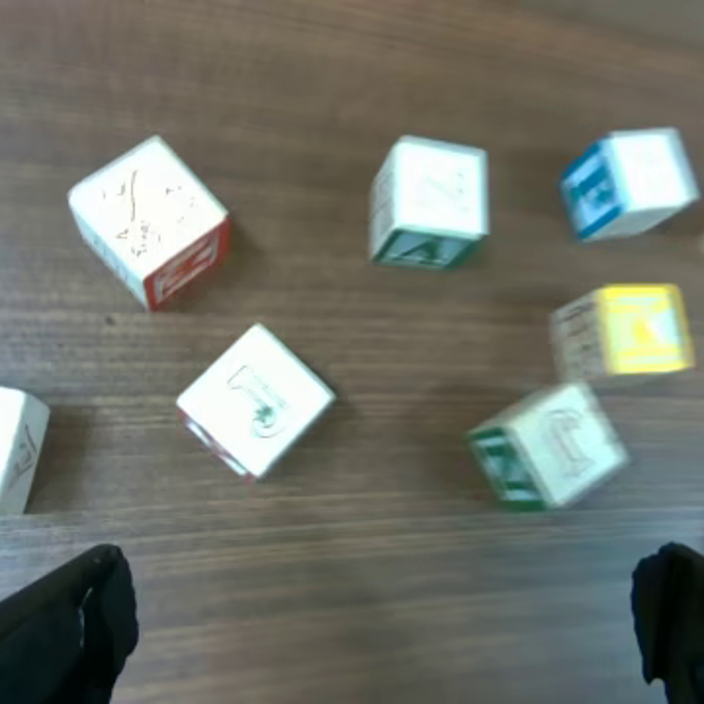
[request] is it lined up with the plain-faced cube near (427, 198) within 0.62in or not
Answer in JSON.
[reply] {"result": false}
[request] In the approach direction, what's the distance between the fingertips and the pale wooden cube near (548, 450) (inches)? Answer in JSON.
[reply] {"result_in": 3.4}
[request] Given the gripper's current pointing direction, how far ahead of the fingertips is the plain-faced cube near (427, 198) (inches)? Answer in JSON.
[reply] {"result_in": 5.1}
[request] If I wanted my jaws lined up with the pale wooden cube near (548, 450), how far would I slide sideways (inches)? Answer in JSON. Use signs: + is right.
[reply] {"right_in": 1.8}
